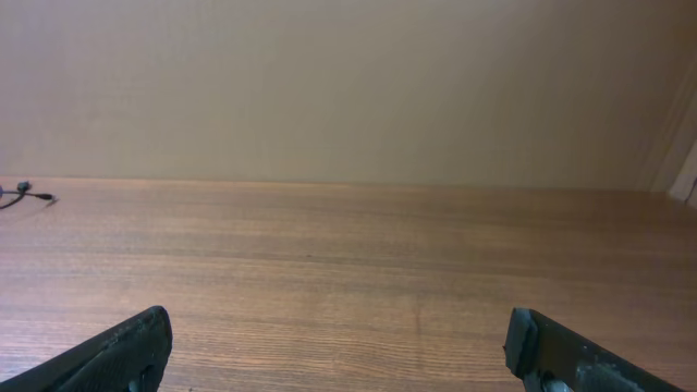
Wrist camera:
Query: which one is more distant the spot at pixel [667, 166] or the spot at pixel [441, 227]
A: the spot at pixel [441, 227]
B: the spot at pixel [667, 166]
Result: B
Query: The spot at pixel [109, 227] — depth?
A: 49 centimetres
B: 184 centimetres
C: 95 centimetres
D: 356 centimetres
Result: A
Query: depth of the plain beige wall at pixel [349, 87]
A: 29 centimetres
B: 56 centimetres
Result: B
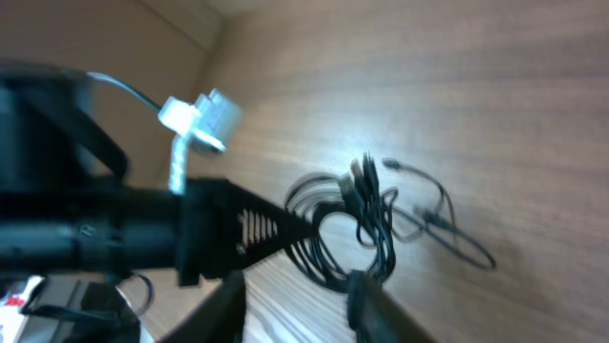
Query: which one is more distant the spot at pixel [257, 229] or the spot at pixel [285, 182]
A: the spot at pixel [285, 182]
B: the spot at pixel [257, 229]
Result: A
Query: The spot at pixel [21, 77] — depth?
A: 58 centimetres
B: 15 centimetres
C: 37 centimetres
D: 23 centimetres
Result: B
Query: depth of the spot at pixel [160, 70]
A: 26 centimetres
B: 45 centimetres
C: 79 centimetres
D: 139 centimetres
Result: C
